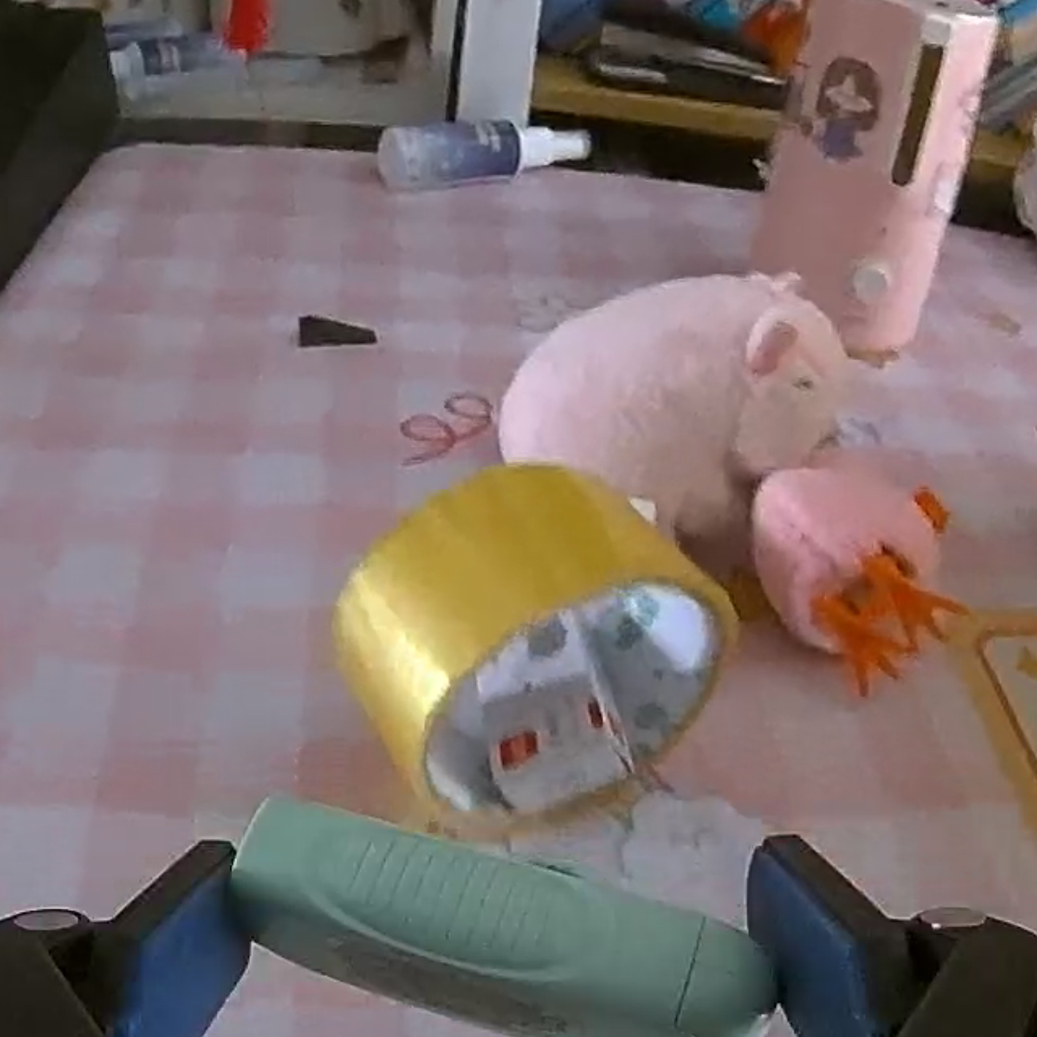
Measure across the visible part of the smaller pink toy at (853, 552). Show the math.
Actual size ≈ 6.2 cm
Edges: (783, 470), (924, 635)
Apparent size = √((924 - 783)² + (635 - 470)²) = 217 px
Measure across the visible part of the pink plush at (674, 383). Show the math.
Actual size ≈ 8.4 cm
Edges: (563, 323), (809, 456)
Apparent size = √((809 - 563)² + (456 - 323)²) = 280 px
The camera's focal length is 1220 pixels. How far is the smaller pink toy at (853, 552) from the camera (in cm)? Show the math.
Distance = focal length · actual size / apparent size = 1220 · 6.2 / 217 = 34.9 cm
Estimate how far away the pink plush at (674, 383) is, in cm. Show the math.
Distance = focal length · actual size / apparent size = 1220 · 8.4 / 280 = 36.6 cm
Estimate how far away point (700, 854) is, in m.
0.30
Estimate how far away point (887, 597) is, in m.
0.33
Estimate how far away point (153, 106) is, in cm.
67.4
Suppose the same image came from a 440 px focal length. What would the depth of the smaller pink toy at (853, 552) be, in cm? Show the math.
Distance = focal length · actual size / apparent size = 440 · 6.2 / 217 = 12.6 cm
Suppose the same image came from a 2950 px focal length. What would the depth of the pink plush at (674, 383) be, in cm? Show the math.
Distance = focal length · actual size / apparent size = 2950 · 8.4 / 280 = 88.5 cm
